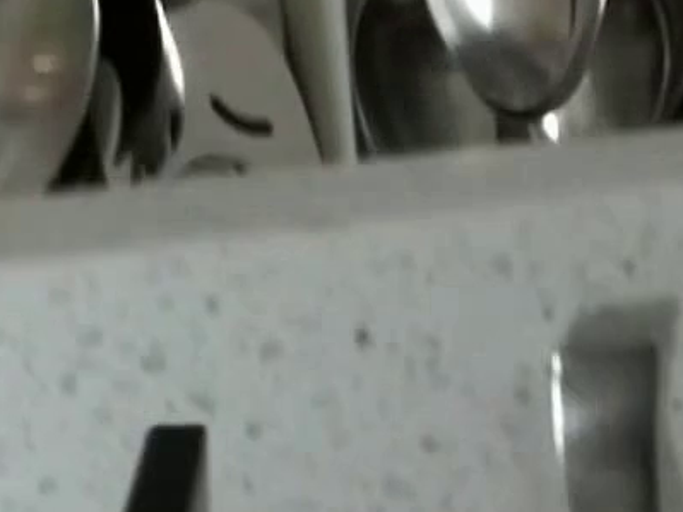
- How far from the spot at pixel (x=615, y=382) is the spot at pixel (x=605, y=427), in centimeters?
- 0.8 cm
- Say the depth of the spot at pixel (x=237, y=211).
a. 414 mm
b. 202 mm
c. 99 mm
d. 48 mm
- b. 202 mm
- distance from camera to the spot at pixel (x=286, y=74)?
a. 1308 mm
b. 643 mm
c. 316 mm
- c. 316 mm
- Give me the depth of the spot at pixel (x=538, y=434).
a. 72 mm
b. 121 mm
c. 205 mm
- c. 205 mm
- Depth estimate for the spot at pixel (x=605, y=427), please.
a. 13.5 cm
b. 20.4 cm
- b. 20.4 cm
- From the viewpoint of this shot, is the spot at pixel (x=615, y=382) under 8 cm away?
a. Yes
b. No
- b. No
